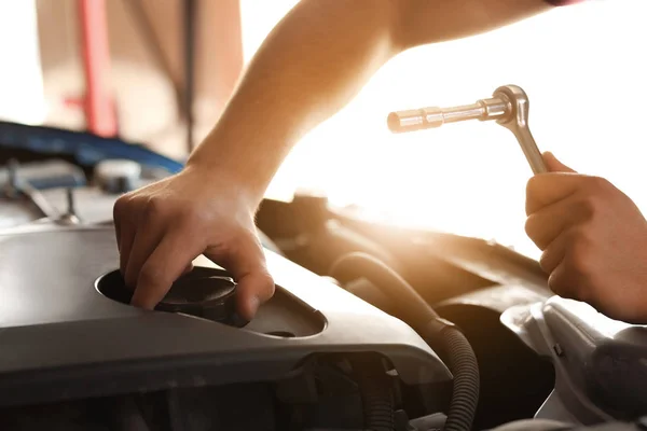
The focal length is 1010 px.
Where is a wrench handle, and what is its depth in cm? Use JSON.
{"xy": [530, 149], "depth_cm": 85.3}
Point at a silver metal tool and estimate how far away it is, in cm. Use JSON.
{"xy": [481, 110], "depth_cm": 82.5}
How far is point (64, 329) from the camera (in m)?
0.726
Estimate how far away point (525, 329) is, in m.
0.856
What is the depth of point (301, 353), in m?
0.716
